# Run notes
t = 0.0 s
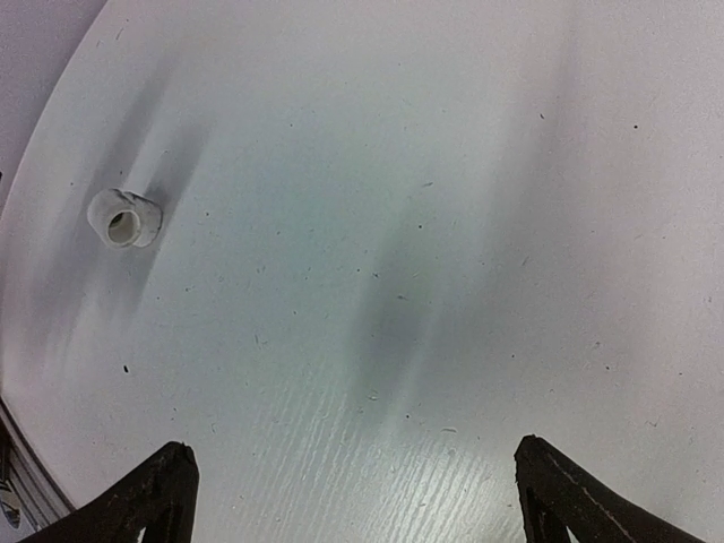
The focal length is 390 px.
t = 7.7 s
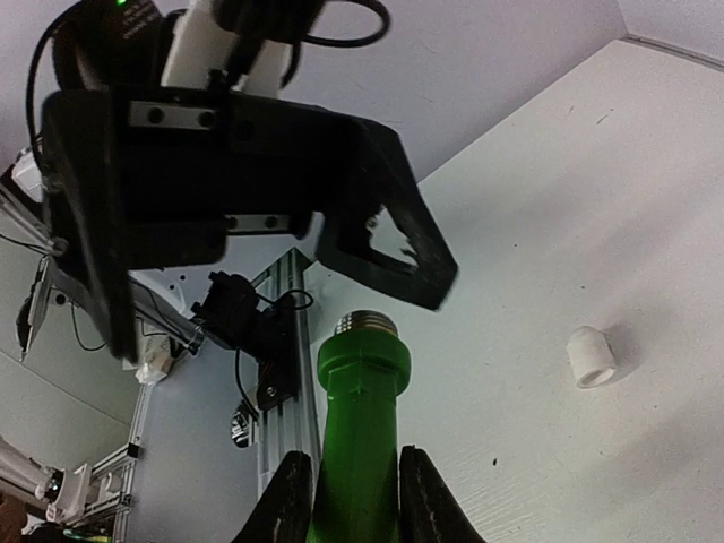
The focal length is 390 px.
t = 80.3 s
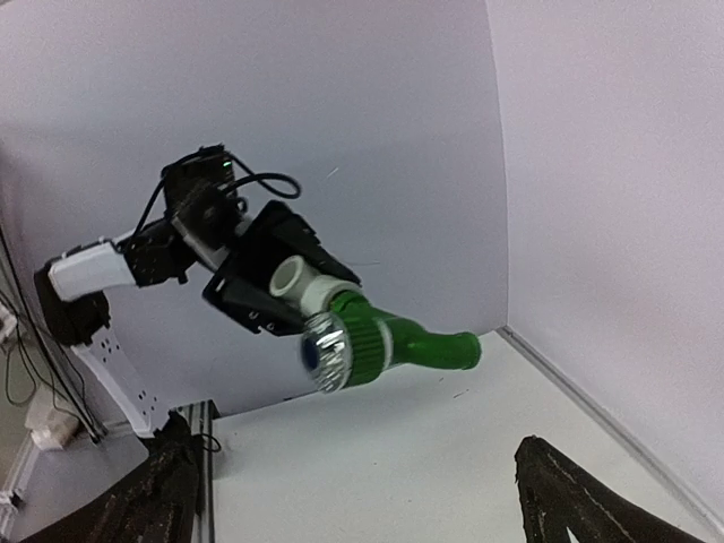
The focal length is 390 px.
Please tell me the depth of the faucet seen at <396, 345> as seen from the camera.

Approx. 0.183m

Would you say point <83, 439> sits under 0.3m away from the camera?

Nope

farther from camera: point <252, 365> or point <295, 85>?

Point <252, 365>

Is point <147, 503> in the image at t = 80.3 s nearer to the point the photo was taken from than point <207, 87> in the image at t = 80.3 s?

Yep

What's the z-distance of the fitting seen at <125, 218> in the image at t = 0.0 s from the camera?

Approx. 0.236m

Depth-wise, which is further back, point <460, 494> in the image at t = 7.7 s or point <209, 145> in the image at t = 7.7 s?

Point <460, 494> in the image at t = 7.7 s

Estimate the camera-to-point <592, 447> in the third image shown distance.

Approx. 0.543m

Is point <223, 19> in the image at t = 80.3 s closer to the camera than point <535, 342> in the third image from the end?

Nope

